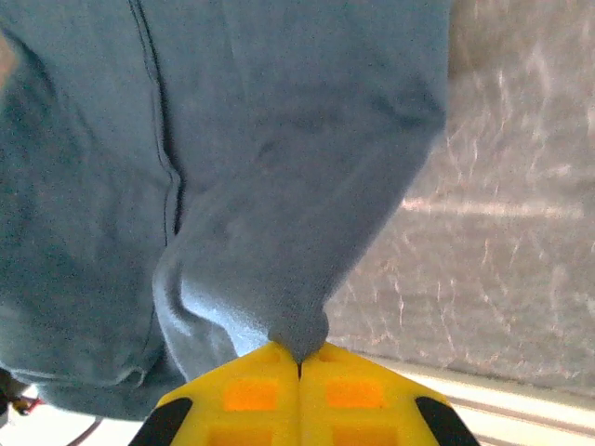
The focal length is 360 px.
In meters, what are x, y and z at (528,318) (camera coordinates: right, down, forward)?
(0.113, 0.049, 0.179)

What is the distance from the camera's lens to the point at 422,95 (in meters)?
0.142

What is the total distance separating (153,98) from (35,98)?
0.090 meters

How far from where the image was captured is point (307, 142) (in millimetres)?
163

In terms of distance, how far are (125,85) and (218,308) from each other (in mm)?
151

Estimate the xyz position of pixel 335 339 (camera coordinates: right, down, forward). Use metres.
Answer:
(0.022, 0.077, 0.234)

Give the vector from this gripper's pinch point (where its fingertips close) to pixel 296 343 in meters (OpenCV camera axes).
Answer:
(-0.002, -0.006, -0.007)

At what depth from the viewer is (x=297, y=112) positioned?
167 millimetres

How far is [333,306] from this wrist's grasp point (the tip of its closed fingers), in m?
0.131

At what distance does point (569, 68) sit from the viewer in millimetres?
129

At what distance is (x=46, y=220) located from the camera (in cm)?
21.9

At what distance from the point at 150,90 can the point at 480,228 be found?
18.0 cm

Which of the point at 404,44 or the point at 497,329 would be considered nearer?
the point at 404,44

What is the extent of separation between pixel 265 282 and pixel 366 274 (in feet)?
0.352

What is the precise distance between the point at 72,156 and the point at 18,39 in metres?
0.071

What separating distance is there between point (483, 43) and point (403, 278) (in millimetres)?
115

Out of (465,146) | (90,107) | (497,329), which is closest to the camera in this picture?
(465,146)

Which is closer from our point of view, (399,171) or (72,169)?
(399,171)

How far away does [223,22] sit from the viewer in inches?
6.46

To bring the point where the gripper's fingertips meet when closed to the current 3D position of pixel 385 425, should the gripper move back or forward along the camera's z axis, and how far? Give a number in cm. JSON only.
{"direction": "back", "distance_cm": 3.5}

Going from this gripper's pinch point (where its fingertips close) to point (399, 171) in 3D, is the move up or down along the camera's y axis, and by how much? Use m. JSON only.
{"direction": "up", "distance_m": 0.054}

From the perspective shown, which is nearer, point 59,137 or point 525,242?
point 525,242

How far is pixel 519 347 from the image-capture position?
0.188 metres

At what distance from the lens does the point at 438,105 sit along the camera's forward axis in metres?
0.142

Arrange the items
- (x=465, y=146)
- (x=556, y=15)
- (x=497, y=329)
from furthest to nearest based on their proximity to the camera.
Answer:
(x=497, y=329)
(x=465, y=146)
(x=556, y=15)

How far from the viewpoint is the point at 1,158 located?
0.697ft

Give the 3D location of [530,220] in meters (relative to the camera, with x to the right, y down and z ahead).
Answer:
(0.100, 0.000, 0.158)
